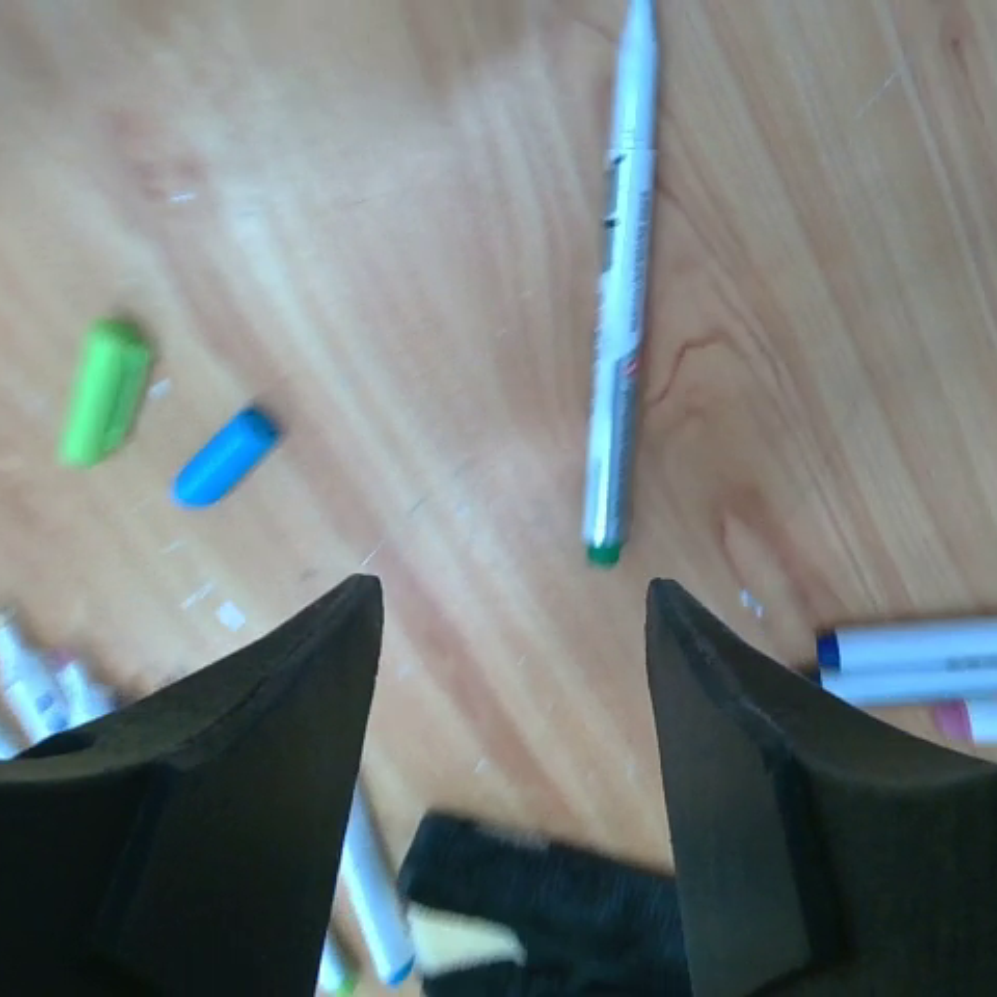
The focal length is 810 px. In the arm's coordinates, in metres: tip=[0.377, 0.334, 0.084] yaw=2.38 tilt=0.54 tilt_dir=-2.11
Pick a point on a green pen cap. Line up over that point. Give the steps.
Green pen cap: at (117, 354)
Spot straight below the gripper: (555, 482)
Error right in the picture ≈ -0.113 m
Error up in the picture ≈ 0.033 m
Picture right, in the arm's axes = (cos(yaw), sin(yaw)) = (cos(2.38), sin(2.38)) = (-0.724, 0.690)
Picture up, in the arm's axes = (-sin(yaw), cos(yaw)) = (-0.690, -0.724)
Move = error right * picture right + error up * picture up = -0.113 * (-0.724, 0.690) + 0.033 * (-0.690, -0.724) = (0.059, -0.102) m
Goal = tip + move = (0.377, 0.334) + (0.059, -0.102) = (0.436, 0.232) m
Distance to move = sqrt(0.059^2 + (-0.102)^2) = 0.118 m
Lined up before the move (within 0.02 m)? 0.118 >= 0.02, so no
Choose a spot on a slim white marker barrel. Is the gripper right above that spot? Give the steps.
Slim white marker barrel: at (937, 642)
Spot straight below the gripper: (555, 482)
Error right in the picture ≈ 0.098 m
Error up in the picture ≈ -0.035 m
Picture right, in the arm's axes = (cos(yaw), sin(yaw)) = (cos(2.38), sin(2.38)) = (-0.724, 0.690)
Picture up, in the arm's axes = (-sin(yaw), cos(yaw)) = (-0.690, -0.724)
Move = error right * picture right + error up * picture up = 0.098 * (-0.724, 0.690) + (-0.035) * (-0.690, -0.724) = (-0.047, 0.093) m
Goal = tip + move = (0.377, 0.334) + (-0.047, 0.093) = (0.330, 0.427) m
Distance to move = sqrt((-0.047)^2 + 0.093^2) = 0.104 m
Lined up (within 0.02 m)? 0.104 >= 0.02, so no
